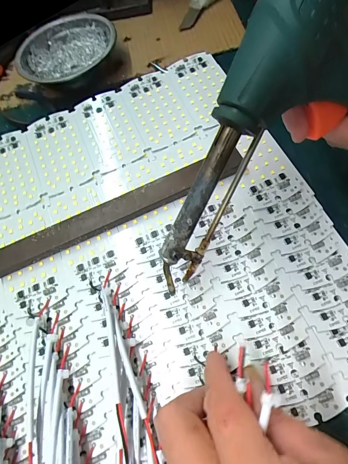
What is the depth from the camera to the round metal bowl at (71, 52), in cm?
38.1
